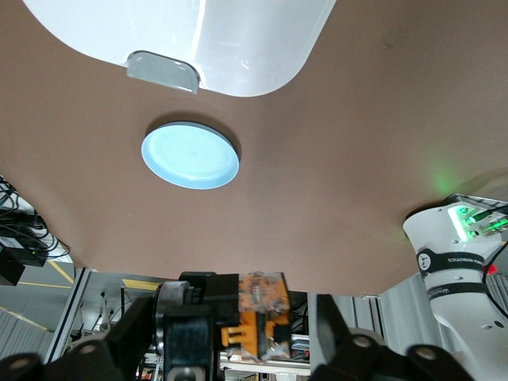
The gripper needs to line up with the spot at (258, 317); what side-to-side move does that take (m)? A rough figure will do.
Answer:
right: 0.01 m
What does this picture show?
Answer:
A robot's wrist camera looks across a brown table holding a light blue disc and a glossy white object, with a white robot arm with a green light on the right and black and orange equipment along the bottom.
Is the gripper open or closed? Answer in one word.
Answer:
Open
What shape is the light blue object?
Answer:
The light blue object is round and flat, like a disc.
